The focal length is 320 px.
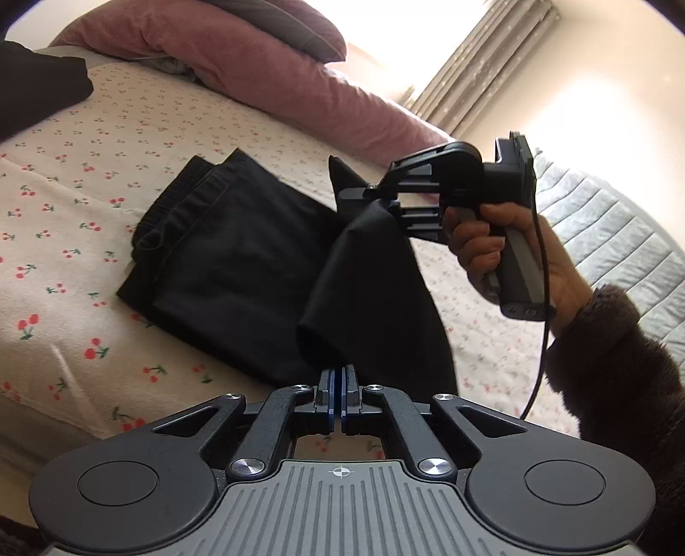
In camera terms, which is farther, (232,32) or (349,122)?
(349,122)

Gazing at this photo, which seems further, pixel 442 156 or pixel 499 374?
pixel 499 374

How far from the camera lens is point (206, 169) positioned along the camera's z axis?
10.53 inches

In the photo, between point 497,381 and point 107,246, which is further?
point 497,381

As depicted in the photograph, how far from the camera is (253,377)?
17.3 centimetres

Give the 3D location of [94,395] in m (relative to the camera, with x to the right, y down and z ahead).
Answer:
(-0.117, 0.046, 0.108)

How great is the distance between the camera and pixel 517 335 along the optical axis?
0.486 metres

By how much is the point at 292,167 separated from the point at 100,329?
385 millimetres

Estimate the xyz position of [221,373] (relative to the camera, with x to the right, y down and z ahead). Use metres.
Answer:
(-0.068, 0.043, 0.163)

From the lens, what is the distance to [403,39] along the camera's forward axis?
1794 mm

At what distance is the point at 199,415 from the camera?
0.259 ft

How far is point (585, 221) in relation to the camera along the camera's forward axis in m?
1.177

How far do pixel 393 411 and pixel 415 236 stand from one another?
0.871 feet

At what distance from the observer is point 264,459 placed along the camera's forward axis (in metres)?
0.061

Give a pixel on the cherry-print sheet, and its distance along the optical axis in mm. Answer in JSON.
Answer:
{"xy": [86, 205], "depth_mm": 180}

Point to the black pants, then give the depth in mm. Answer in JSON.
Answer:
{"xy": [240, 265], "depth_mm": 210}

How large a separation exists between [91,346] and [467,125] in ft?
9.255

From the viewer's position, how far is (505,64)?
1.880 meters

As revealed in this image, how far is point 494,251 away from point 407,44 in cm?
248.4
